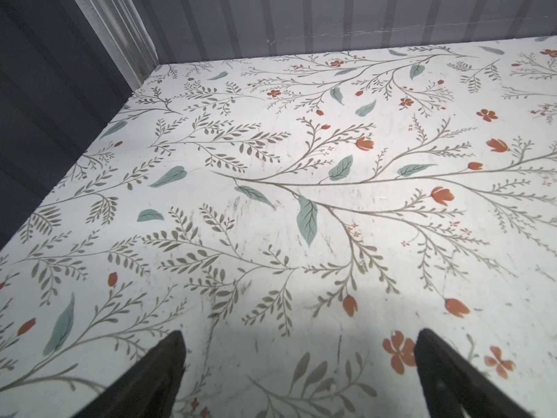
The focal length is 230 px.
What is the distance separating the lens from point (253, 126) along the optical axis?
0.793 feet

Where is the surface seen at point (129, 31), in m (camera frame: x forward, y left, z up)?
(0.359, 0.211, 0.238)

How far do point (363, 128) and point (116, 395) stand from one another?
0.225 m

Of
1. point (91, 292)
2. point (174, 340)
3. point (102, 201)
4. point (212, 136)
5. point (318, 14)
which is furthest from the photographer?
point (318, 14)

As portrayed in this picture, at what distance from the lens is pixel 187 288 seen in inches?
6.07

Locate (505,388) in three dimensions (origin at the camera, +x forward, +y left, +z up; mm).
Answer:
(97, -104, -77)

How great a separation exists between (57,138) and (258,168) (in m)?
0.252

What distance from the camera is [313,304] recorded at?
13.5cm

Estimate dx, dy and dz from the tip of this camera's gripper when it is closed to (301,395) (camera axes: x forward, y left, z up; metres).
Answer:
(0.018, -0.003, -0.033)

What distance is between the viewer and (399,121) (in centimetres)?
21.0

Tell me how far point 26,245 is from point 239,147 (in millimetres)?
177

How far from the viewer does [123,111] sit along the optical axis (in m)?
0.297

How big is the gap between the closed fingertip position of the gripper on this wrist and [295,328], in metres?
0.037

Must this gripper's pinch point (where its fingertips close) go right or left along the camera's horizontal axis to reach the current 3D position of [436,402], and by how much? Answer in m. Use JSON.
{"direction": "right", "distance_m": 0.047}

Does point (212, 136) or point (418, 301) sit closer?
point (418, 301)

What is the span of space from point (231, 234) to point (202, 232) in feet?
0.073

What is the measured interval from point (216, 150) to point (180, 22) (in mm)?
260

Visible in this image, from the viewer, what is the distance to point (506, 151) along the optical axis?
0.556 ft

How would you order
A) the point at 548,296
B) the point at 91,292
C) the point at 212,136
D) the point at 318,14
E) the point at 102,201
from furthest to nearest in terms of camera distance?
the point at 318,14, the point at 212,136, the point at 102,201, the point at 91,292, the point at 548,296

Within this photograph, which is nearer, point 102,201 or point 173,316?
point 173,316

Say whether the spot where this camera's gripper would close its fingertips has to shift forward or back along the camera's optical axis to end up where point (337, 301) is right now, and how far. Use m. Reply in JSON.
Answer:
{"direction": "forward", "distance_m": 0.039}

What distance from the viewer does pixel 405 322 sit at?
0.120 meters

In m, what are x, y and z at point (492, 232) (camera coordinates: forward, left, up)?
(0.137, -0.137, -0.014)

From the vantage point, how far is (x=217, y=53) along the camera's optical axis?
38.7 centimetres

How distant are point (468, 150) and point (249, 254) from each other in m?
0.189

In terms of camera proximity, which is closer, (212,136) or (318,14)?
(212,136)

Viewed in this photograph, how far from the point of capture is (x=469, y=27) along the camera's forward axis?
29.8cm
